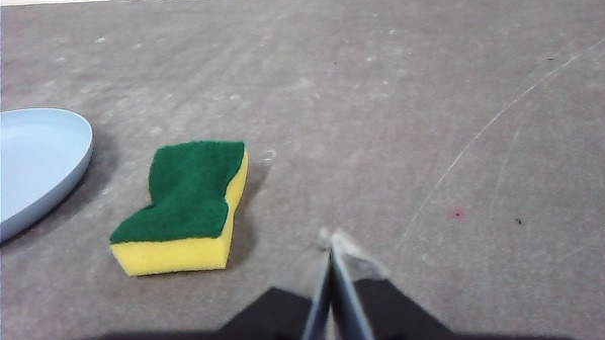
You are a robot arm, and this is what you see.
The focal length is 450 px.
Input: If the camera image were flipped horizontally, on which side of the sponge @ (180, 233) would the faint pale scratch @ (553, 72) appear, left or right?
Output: Left.
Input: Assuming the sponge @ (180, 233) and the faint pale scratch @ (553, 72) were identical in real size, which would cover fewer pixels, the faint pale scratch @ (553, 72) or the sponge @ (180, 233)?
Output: The faint pale scratch.
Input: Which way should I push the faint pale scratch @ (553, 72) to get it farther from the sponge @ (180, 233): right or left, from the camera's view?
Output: Right.
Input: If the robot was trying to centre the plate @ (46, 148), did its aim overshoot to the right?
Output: Yes.
